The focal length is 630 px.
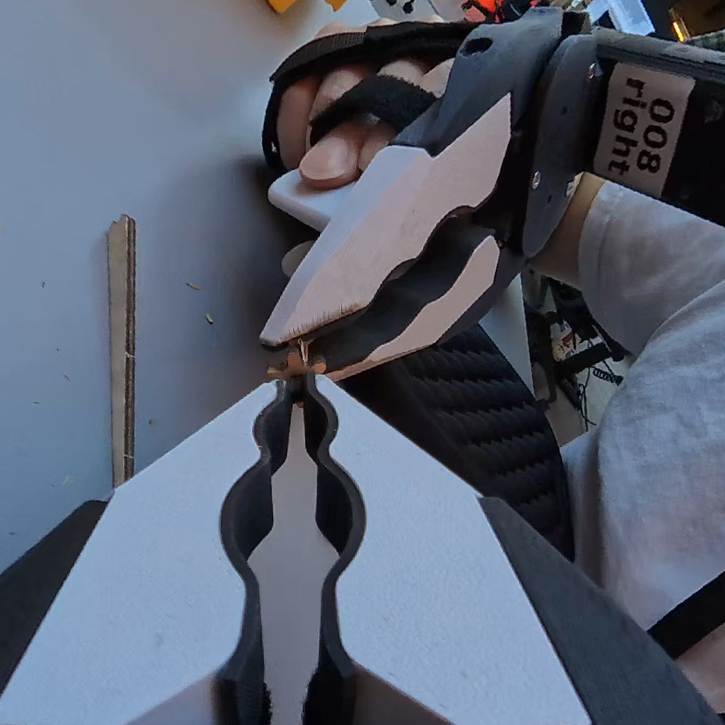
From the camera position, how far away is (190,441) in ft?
0.345

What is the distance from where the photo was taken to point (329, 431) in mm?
112

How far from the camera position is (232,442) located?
106mm

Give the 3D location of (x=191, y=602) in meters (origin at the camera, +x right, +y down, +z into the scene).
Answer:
(-0.022, 0.030, 0.074)

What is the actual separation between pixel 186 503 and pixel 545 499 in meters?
0.257

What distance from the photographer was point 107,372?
15.4cm

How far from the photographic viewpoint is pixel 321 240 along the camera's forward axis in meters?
0.167

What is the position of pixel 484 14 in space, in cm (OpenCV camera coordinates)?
(85.8, -256.9, 524.2)

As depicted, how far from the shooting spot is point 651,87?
229 mm

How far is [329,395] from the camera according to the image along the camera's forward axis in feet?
0.398

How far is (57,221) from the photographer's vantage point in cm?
16.5

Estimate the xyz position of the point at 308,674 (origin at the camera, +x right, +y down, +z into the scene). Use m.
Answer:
(-0.016, 0.086, 0.161)

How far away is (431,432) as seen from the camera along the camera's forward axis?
0.819 feet
